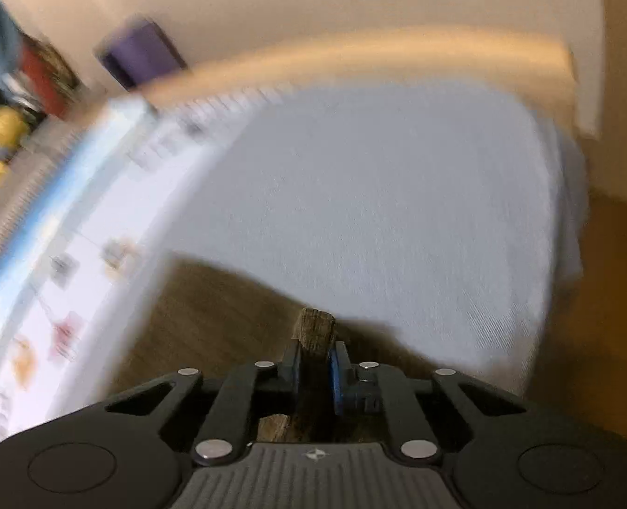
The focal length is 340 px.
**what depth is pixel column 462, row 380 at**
8.2 cm

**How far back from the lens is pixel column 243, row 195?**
34.0 cm

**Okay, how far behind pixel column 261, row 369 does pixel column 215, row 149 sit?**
33.4 cm

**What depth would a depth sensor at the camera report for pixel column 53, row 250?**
53.2 cm

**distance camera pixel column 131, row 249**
39.2 cm

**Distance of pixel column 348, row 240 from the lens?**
25.2 cm

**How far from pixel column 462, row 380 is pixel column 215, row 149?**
42.0 cm

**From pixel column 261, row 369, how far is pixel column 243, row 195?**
26.8 cm

